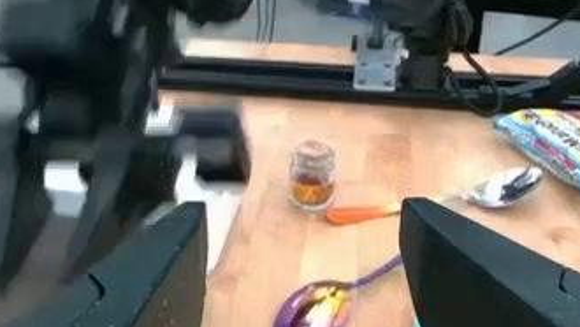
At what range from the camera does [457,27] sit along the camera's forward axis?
2.168 feet

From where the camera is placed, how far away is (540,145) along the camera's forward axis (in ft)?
1.874

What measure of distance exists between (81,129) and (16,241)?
0.210 ft

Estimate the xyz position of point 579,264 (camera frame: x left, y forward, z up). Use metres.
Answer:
(-0.229, 0.476, -0.079)

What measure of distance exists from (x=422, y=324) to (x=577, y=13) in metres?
0.888

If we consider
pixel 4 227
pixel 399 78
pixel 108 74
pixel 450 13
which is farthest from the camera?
pixel 399 78

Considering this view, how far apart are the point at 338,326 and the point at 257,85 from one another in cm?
37.8

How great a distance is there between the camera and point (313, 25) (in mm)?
3154

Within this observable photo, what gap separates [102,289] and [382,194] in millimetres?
493

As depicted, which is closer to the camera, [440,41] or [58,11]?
[58,11]

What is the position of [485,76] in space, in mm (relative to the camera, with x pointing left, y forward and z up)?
(-235, 698, 106)

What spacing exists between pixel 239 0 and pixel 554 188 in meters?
0.365

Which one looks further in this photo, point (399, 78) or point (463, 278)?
point (399, 78)

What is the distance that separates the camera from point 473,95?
682mm

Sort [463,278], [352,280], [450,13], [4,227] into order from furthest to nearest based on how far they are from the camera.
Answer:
[450,13]
[352,280]
[4,227]
[463,278]

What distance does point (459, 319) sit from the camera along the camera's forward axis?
8.7 cm

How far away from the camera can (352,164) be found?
59.4 centimetres

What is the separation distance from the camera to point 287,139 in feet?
2.075

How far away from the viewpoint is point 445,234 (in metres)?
0.090

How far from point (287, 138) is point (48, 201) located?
0.358m

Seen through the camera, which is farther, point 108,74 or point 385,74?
point 385,74

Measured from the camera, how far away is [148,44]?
0.323 m

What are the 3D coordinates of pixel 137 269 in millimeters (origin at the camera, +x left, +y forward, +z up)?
(20, 75, -14)
